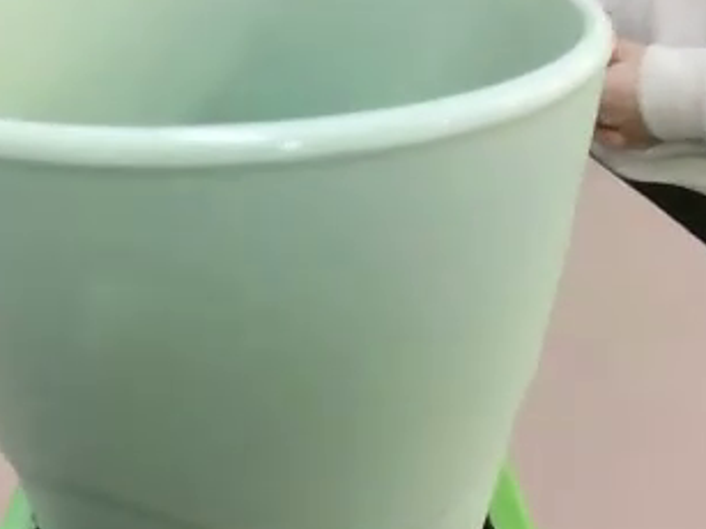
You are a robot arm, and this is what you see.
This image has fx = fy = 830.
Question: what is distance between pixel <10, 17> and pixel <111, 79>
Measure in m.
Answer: 0.019 m

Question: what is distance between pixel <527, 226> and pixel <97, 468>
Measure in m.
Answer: 0.046 m

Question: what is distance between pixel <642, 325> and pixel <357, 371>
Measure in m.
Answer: 0.337 m

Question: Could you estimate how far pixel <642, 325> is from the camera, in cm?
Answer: 37.7 cm

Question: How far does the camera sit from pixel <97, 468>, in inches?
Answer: 3.0 in

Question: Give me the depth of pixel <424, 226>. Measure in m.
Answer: 0.062 m

